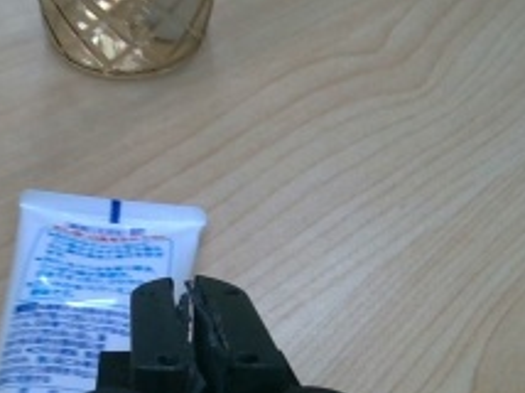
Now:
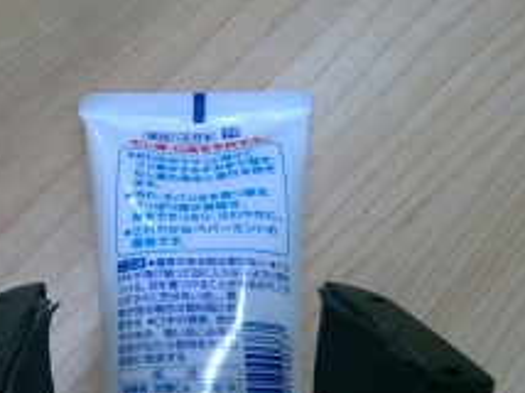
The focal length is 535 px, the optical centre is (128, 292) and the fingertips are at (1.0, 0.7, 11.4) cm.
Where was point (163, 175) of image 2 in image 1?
[72, 251]
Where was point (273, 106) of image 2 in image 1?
[174, 217]
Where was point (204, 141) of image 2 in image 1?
[115, 235]
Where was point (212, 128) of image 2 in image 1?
[123, 227]
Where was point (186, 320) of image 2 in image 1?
[58, 351]
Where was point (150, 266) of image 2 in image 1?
[40, 309]
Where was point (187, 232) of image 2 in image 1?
[78, 288]
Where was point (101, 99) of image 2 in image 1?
[38, 195]
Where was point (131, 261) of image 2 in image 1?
[26, 305]
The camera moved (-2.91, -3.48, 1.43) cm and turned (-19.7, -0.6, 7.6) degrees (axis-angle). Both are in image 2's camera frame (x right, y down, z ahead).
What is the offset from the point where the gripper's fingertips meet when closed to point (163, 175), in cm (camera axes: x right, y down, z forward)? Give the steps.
Same point in image 1: (72, 251)
Lens distortion: small
Corrected for the turn = (72, 251) rotated by (19.7, 0.6, -7.6) degrees = (55, 62)
Disparity in y = 62 - 175 = -113 px
Pixels from centre = 62 - 292 = -230 px
Depth = (focal length * move down - pixels from centre * move ahead) / disparity = (535 * (-3.48) - (-230) * 1.43) / (-113) = (-1861.8 - (-328.9)) / (-113) = -1532.9 / (-113) = 13.6 cm
Right of the camera = (x - centre x) * depth / focal length = (163 - 128) * 13.6 / 535 = 0.9 cm
Down from the camera = (y - centre y) * depth / focal length = (175 - 292) * 13.6 / 535 = -3.0 cm
From the fingertips = (right, down, depth) - fingertips = (0.9, -3.0, 13.6) - (1.0, 0.7, 11.4) = (-0.1, -3.7, 2.2) cm
Is that point where the fingertips would close? no
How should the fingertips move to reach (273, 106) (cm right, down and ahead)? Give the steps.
Same point in image 1: (174, 217)
Lens distortion: small
Corrected for the turn = (174, 217) rotated by (19.7, 0.6, -7.6) degrees = (161, 5)
Disparity in x = 161 - 273 = -112 px
Pixels from centre = 161 - 128 = 33 px
Depth = (focal length * move right - pixels from centre * move ahead) / disparity = (535 * (-2.91) - 33 * 1.43) / (-112) = (-1556.85 - 47.19) / (-112) = -1604.04 / (-112) = 14.3 cm
Right of the camera = (x - centre x) * depth / focal length = (273 - 128) * 14.3 / 535 = 3.9 cm
Down from the camera = (y - centre y) * depth / focal length = (106 - 292) * 14.3 / 535 = -5.0 cm
From the fingertips = (right, down, depth) - fingertips = (3.9, -5.0, 14.3) - (1.0, 0.7, 11.4) = (2.9, -5.7, 2.9) cm
Is that point where the fingertips would close? no
